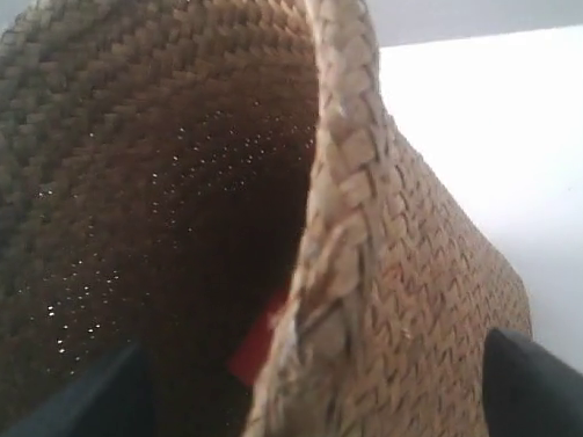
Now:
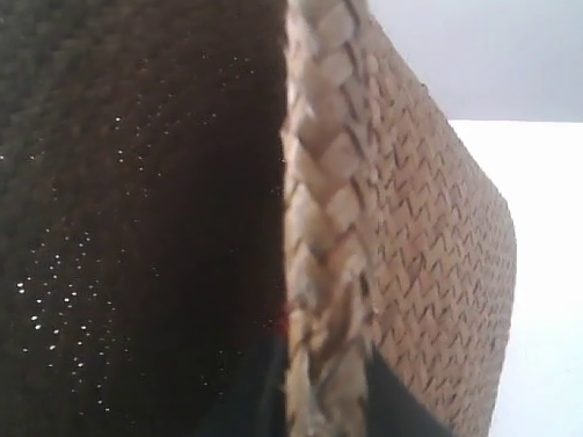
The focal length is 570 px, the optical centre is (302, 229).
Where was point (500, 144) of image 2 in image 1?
[469, 64]
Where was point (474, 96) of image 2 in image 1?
[432, 6]
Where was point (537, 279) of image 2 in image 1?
[527, 240]
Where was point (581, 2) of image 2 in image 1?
out of view
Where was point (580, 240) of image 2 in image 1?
[581, 180]
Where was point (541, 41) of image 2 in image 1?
out of view
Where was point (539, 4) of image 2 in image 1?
out of view
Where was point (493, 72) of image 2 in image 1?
out of view
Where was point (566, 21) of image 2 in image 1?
out of view
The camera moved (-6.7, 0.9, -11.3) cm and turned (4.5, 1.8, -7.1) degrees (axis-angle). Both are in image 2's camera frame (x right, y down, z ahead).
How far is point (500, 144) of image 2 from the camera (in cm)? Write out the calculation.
In image 1: (469, 64)
Lens distortion: small
Without the rotation = (469, 64) rotated by (-4.5, -1.8, 7.1) degrees = (463, 133)
Disparity in x = 463 - 500 = -37 px
Pixels from centre = 463 - 302 = 161 px
Depth = (focal length × move right - pixels from centre × move ahead) / disparity = (570 × (-6.7) - 161 × (-11.3)) / (-37) = (-3819 - (-1819.3)) / (-37) = -1999.7 / (-37) = 54.0 cm
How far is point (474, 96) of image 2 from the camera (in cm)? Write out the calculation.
In image 1: (432, 6)
Lens distortion: small
Without the rotation = (432, 6) rotated by (-4.5, -1.8, 7.1) degrees = (433, 73)
Disparity in x = 433 - 474 = -41 px
Pixels from centre = 433 - 302 = 131 px
Depth = (focal length × move right - pixels from centre × move ahead) / disparity = (570 × (-6.7) - 131 × (-11.3)) / (-41) = (-3819 - (-1480.3)) / (-41) = -2338.7 / (-41) = 57.0 cm
